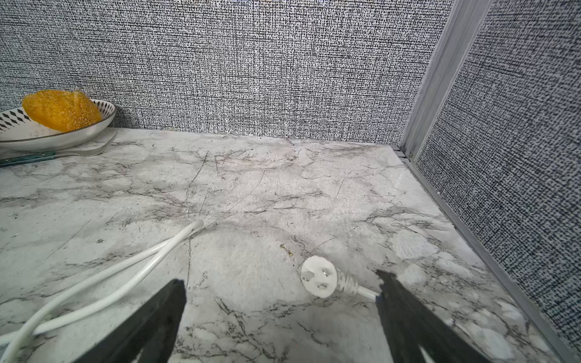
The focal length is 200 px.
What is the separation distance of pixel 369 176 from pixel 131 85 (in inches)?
20.72

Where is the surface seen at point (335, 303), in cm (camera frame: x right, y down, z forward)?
(5.0, 11.5, 19.8)

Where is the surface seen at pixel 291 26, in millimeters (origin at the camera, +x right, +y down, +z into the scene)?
(14, -250, 363)

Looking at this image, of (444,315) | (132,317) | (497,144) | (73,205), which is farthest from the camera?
(497,144)

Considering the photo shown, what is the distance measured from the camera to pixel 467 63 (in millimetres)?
355

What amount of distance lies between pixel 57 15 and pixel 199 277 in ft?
1.801

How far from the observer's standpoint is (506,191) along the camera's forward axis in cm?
29.6

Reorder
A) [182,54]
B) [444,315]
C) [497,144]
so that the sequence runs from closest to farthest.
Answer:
[444,315] < [497,144] < [182,54]

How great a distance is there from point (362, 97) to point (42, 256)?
0.522m

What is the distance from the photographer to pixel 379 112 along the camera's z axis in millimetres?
426

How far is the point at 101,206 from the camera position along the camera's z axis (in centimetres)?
28.9

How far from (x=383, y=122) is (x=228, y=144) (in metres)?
0.342

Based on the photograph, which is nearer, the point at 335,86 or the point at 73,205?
the point at 73,205

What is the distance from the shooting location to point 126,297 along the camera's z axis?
0.640ft

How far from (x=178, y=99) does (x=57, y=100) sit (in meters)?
0.206

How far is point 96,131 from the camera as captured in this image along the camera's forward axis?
0.403 m

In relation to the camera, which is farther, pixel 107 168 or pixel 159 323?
pixel 107 168

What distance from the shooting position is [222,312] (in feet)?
0.614

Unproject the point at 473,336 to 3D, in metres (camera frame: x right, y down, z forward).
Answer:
(0.169, 0.133, 0.180)

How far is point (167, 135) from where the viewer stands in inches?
18.92

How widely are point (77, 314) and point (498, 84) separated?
0.589 meters

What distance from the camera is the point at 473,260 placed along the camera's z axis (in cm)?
24.3

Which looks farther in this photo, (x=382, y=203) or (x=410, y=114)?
(x=410, y=114)
